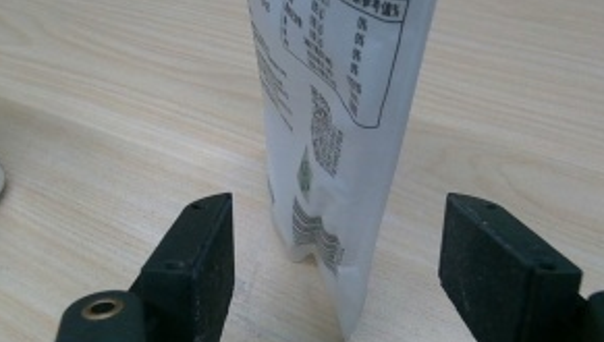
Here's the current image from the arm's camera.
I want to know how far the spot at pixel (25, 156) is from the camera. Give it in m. about 0.216 meters
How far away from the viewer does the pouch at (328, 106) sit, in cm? about 10.5 centimeters
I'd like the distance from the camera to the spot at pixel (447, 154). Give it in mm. about 216 millimeters
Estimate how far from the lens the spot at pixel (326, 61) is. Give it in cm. about 9.7 centimeters
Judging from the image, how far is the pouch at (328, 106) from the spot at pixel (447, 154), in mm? about 128 millimeters
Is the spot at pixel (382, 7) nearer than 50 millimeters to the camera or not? no
